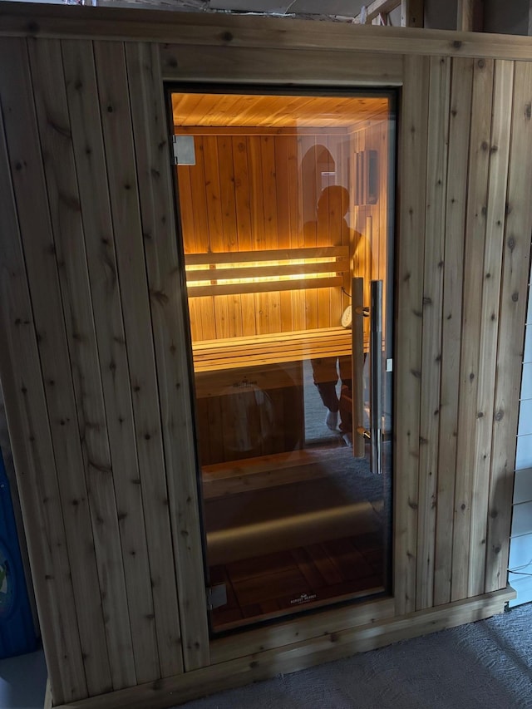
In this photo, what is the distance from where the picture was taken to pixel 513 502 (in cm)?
204

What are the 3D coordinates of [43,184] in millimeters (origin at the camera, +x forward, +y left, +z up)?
(1341, 550, 419)

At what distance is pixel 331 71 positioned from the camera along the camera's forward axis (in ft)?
4.85

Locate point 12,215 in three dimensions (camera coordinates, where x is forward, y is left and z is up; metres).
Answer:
(1.34, 0.62, 0.34)

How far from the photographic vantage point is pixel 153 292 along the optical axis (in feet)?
4.85

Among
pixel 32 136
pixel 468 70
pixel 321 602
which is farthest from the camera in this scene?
pixel 321 602

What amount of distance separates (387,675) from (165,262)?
1564 millimetres

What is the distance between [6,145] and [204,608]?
146 cm

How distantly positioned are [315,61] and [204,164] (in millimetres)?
510

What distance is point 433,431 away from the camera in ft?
6.10

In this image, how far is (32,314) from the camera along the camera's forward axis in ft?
4.59

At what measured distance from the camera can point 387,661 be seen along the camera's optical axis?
192 cm

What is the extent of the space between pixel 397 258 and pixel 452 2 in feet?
4.05

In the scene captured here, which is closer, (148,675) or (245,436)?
(148,675)

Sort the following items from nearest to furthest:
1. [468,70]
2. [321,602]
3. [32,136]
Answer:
1. [32,136]
2. [468,70]
3. [321,602]

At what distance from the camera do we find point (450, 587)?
2.04 meters

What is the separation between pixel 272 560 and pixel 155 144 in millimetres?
1524

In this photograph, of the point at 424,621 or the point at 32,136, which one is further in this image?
the point at 424,621

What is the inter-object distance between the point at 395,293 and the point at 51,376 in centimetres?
105

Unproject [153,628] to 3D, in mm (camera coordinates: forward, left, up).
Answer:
(1705, 354, -862)

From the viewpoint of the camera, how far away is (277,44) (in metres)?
1.41

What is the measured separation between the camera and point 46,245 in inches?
54.0
